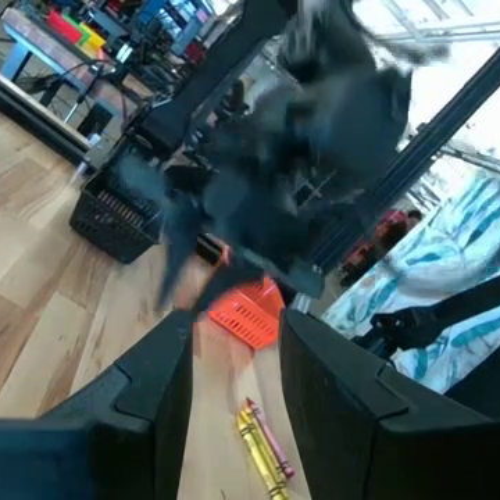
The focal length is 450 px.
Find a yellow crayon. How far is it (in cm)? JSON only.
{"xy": [260, 460], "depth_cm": 43.1}
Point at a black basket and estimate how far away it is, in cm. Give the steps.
Pixel: (115, 217)
Edge pixels: (82, 192), (152, 245)
Apparent size = sqrt((152 - 82)**2 + (245 - 192)**2) = 88 px
Real size ~ 10.1 cm
Depth = focal length * real size / apparent size = 450 * 10.1 / 88 = 51.6 cm
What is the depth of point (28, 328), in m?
0.357
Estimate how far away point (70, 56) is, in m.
1.671
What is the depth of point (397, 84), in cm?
30.8
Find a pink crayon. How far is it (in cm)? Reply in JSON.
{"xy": [250, 404], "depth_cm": 48.5}
